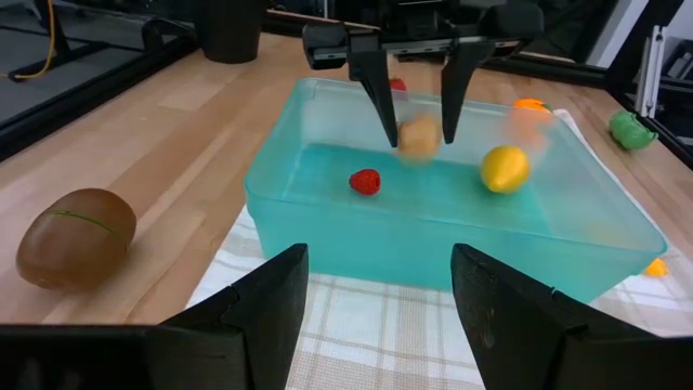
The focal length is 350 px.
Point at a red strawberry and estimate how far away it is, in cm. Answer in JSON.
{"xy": [366, 181], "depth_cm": 30.4}
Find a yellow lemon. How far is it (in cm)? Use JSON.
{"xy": [506, 168], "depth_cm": 31.4}
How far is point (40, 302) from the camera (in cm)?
20.5
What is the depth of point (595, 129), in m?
0.502
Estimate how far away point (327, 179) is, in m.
0.329
